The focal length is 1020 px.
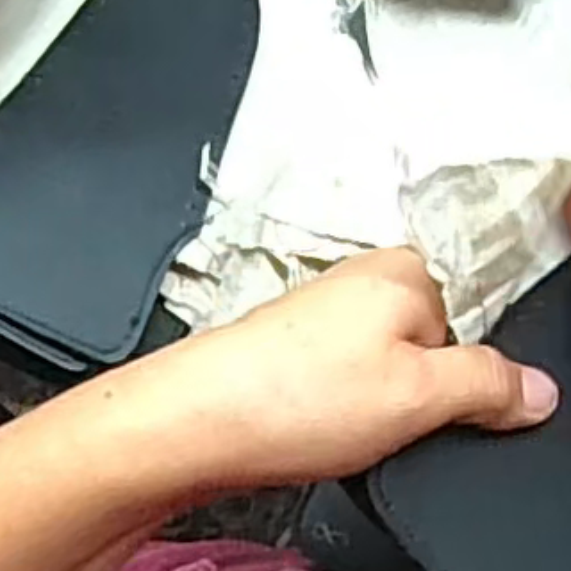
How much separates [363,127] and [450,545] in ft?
0.574

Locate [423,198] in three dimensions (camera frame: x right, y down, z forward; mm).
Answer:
(36, -22, 261)

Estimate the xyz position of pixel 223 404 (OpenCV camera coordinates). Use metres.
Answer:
(-0.015, 0.030, 0.268)

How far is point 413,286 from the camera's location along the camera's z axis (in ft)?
0.927

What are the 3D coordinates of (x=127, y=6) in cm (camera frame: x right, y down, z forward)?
(-5.9, -10.4, 37.7)

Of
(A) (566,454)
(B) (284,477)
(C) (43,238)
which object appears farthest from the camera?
(C) (43,238)

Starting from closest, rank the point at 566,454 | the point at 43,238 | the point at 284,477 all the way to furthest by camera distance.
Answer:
the point at 284,477 < the point at 566,454 < the point at 43,238

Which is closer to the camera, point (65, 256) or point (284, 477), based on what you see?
point (284, 477)

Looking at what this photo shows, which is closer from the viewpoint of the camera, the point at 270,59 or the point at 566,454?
the point at 566,454

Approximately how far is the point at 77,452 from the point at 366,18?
21.3 cm

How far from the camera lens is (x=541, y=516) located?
303mm

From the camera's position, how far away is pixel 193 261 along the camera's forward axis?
39.2 centimetres

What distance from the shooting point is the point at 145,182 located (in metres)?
0.382

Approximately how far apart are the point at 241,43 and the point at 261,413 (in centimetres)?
17.2

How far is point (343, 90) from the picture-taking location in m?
0.399

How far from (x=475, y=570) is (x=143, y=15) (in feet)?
0.736

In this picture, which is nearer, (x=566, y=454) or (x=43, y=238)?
(x=566, y=454)

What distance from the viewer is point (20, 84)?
1.245ft

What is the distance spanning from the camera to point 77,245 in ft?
1.233

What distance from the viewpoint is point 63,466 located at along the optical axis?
271 millimetres

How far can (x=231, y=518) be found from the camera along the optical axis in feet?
1.420

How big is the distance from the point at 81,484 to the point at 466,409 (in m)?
0.102
